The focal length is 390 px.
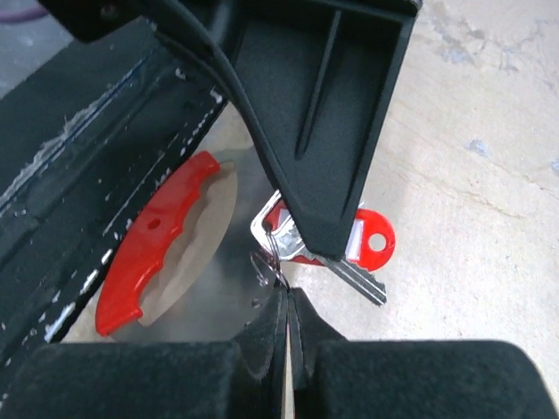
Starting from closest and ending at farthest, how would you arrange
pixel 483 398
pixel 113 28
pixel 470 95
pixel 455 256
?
1. pixel 483 398
2. pixel 113 28
3. pixel 455 256
4. pixel 470 95

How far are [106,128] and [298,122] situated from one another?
0.154m

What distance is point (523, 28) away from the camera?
392mm

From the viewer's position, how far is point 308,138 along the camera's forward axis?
0.131 m

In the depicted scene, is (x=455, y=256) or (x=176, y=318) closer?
(x=176, y=318)

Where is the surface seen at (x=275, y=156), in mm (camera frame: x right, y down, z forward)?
(-1, -18, 132)

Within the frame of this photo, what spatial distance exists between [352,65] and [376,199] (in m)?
0.128

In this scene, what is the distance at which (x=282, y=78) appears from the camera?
5.31 inches

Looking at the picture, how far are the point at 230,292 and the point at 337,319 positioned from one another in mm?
58

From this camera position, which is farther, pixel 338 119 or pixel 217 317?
pixel 217 317

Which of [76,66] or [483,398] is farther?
[76,66]

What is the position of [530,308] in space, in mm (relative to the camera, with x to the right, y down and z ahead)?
(149, 59, 223)

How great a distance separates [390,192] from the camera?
252 millimetres

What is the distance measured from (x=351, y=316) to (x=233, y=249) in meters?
0.074

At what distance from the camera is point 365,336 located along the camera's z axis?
20.0cm

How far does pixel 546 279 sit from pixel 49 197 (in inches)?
11.65

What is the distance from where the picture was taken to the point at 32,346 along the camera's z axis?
0.568 ft

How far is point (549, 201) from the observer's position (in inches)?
10.65

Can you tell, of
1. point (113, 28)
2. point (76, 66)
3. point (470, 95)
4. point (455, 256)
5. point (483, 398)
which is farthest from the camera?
point (470, 95)

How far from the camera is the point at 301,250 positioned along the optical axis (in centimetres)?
13.5

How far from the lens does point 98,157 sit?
227mm

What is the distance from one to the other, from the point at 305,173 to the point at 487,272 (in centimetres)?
16.3

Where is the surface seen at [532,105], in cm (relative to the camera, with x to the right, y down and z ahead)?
(21.9, -9.0, 32.5)
